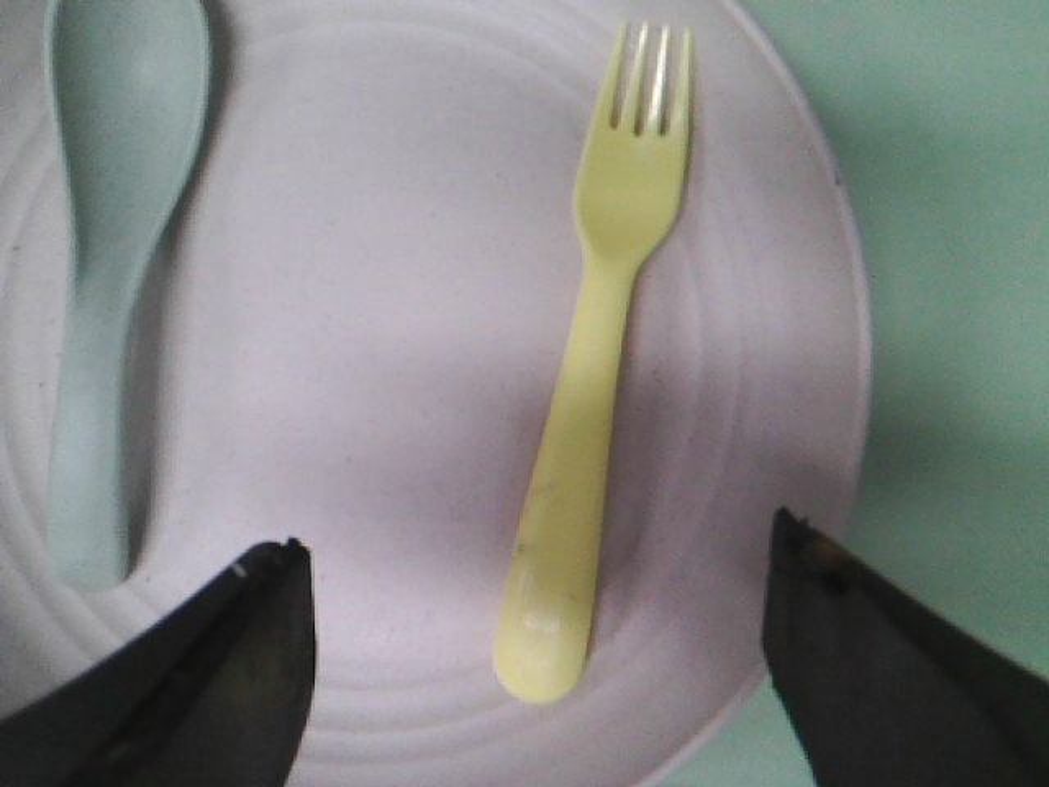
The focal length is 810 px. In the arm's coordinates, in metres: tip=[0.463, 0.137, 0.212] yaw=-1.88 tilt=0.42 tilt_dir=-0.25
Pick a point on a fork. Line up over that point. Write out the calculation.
Fork: at (635, 154)
Going straight down, the gripper lands at: (546, 531)
Error right in the picture ≈ 0.024 m
Error up in the picture ≈ 0.087 m
Picture right, in the arm's axes = (cos(yaw), sin(yaw)) = (cos(-1.88), sin(-1.88)) = (-0.304, -0.953)
Picture up, in the arm's axes = (-sin(yaw), cos(yaw)) = (0.953, -0.304)
Move = error right × picture right + error up × picture up = 0.024 × (-0.304, -0.953) + 0.087 × (0.953, -0.304) = (0.076, -0.049) m
Target = tip + move = (0.463, 0.137) + (0.076, -0.049) = (0.539, 0.088) m
Length of the move = √(0.076² + (-0.049)²) = 0.090 m
Already lined up (within 0.02 m)? 0.090 ≥ 0.02, so no
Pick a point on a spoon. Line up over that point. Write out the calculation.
Spoon: at (128, 61)
Going straight down, the gripper lands at: (546, 531)
Error right in the picture ≈ -0.100 m
Error up in the picture ≈ 0.117 m
Picture right, in the arm's axes = (cos(yaw), sin(yaw)) = (cos(-1.88), sin(-1.88)) = (-0.304, -0.953)
Picture up, in the arm's axes = (-sin(yaw), cos(yaw)) = (0.953, -0.304)
Move = error right × picture right + error up × picture up = -0.100 × (-0.304, -0.953) + 0.117 × (0.953, -0.304) = (0.142, 0.060) m
Target = tip + move = (0.463, 0.137) + (0.142, 0.060) = (0.605, 0.197) m
Length of the move = √(0.142² + 0.060²) = 0.154 m
Already lined up (within 0.02 m)? 0.154 ≥ 0.02, so no
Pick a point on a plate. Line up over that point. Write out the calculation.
Plate: at (363, 286)
Going straight down, the gripper lands at: (546, 531)
Error right in the picture ≈ -0.043 m
Error up in the picture ≈ 0.060 m
Picture right, in the arm's axes = (cos(yaw), sin(yaw)) = (cos(-1.88), sin(-1.88)) = (-0.304, -0.953)
Picture up, in the arm's axes = (-sin(yaw), cos(yaw)) = (0.953, -0.304)
Move = error right × picture right + error up × picture up = -0.043 × (-0.304, -0.953) + 0.060 × (0.953, -0.304) = (0.070, 0.023) m
Target = tip + move = (0.463, 0.137) + (0.070, 0.023) = (0.533, 0.160) m
Length of the move = √(0.070² + 0.023²) = 0.074 m
Already lined up (within 0.02 m)? 0.074 ≥ 0.02, so no
